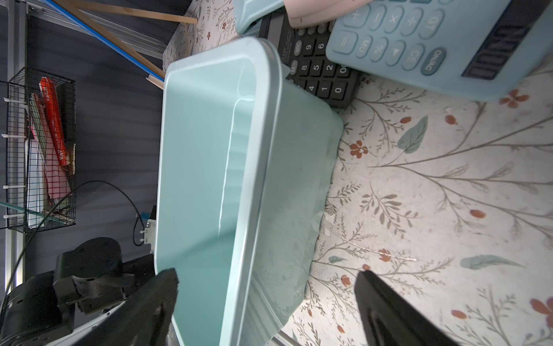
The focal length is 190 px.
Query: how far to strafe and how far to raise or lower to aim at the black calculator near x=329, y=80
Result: 68 millimeters right, 74 millimeters up
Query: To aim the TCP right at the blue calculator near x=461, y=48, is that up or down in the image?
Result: Up
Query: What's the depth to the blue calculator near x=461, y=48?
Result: 136 millimeters
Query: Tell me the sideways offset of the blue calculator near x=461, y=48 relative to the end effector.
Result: 135 millimeters right
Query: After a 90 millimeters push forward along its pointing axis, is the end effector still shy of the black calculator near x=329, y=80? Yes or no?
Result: Yes
